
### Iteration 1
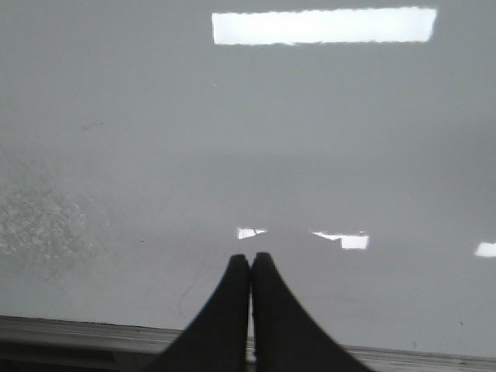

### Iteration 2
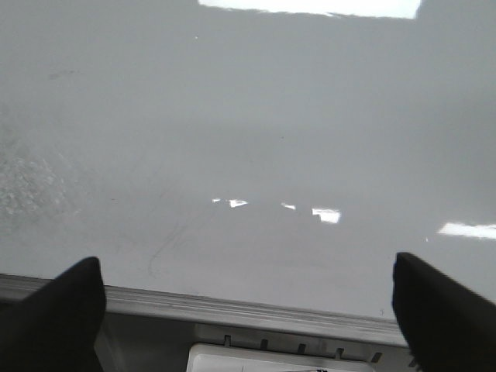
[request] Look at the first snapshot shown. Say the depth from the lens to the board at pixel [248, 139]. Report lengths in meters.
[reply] 0.306 meters.
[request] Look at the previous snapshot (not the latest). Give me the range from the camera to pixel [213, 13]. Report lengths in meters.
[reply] 0.310 meters.
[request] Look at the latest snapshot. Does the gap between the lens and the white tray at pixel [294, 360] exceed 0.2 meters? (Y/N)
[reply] Y.
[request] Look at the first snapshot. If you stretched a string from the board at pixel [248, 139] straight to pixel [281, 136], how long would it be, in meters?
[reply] 0.027 meters.
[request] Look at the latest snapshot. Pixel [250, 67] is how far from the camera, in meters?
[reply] 0.290 meters.
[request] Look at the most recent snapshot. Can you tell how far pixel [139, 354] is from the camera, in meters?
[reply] 0.441 meters.
